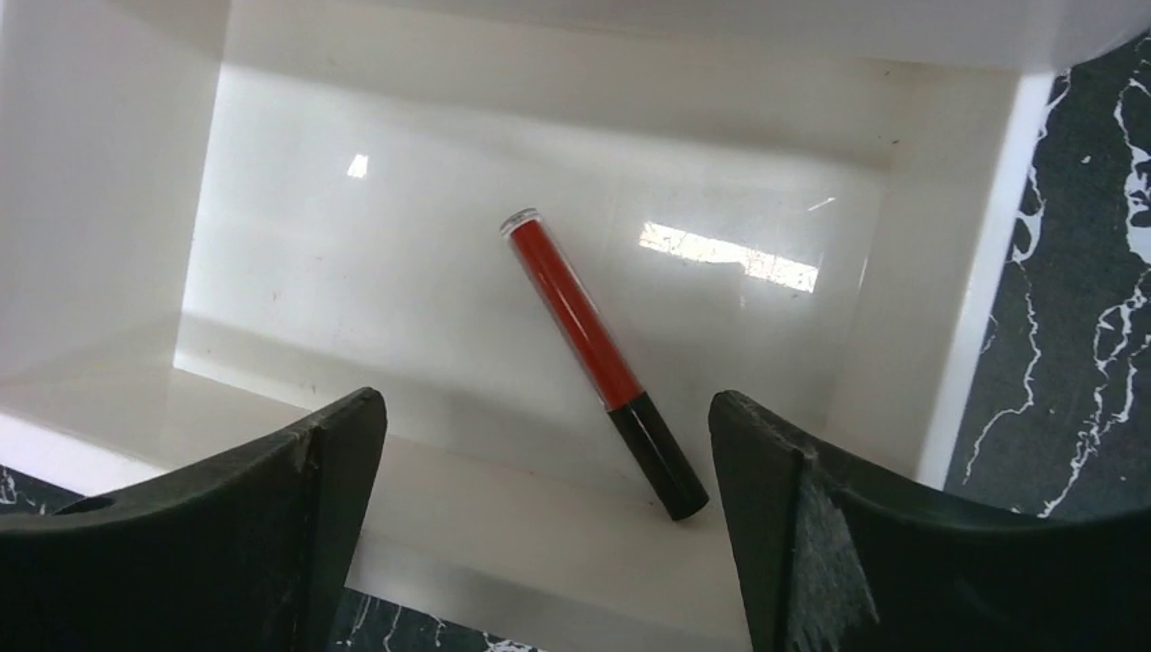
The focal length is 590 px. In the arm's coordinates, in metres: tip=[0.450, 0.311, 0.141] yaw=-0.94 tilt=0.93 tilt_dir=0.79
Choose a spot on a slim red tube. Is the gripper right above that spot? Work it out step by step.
Slim red tube: at (597, 356)
Spot straight below the gripper: (574, 393)
Error right in the picture ~ 0.008 m
Error up in the picture ~ 0.011 m
Picture right, in the arm's axes = (cos(yaw), sin(yaw)) = (cos(-0.94), sin(-0.94)) = (0.590, -0.808)
Picture up, in the arm's axes = (-sin(yaw), cos(yaw)) = (0.808, 0.590)
Move = error right * picture right + error up * picture up = 0.008 * (0.590, -0.808) + 0.011 * (0.808, 0.590) = (0.014, 0.000) m
New position = tip + move = (0.450, 0.311) + (0.014, 0.000) = (0.464, 0.311) m
Distance to move = sqrt(0.014**2 + 0.000**2) = 0.014 m
Lined up (within 0.02 m)? 0.014 < 0.02, so yes
